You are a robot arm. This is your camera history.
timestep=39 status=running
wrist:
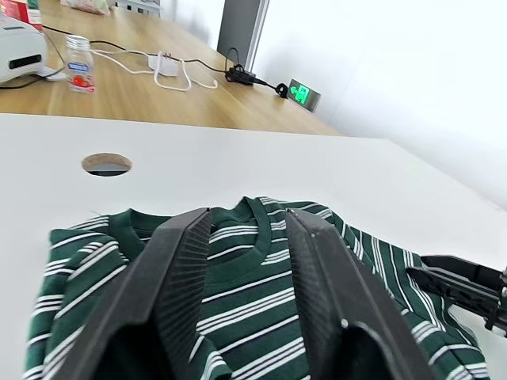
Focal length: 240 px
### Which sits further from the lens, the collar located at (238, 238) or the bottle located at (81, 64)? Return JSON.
{"value": "bottle"}

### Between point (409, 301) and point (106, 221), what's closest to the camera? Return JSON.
{"value": "point (106, 221)"}

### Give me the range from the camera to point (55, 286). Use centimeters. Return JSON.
{"value_cm": 14.0}

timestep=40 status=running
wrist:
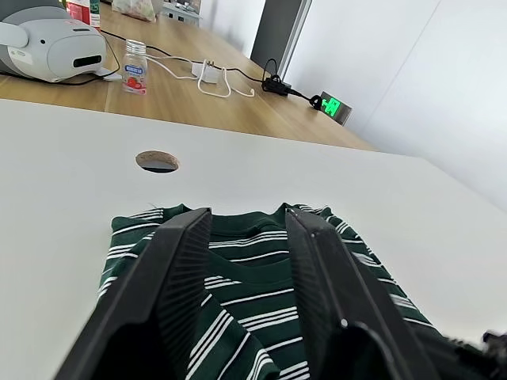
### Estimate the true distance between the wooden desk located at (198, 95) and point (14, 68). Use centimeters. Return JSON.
{"value_cm": 30.6}

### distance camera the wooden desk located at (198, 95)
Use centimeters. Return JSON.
{"value_cm": 53.9}

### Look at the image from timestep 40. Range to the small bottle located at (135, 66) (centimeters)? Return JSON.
{"value_cm": 40.7}

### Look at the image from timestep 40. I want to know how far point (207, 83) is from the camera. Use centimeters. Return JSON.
{"value_cm": 61.7}

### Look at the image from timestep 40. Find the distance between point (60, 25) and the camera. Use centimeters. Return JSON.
{"value_cm": 32.2}

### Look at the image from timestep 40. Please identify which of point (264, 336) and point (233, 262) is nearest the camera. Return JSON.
{"value": "point (264, 336)"}

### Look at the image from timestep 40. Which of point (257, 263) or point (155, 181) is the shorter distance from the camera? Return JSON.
{"value": "point (257, 263)"}

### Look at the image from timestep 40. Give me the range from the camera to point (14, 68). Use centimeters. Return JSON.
{"value_cm": 31.3}

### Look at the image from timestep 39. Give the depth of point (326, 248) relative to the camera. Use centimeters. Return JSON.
{"value_cm": 6.5}

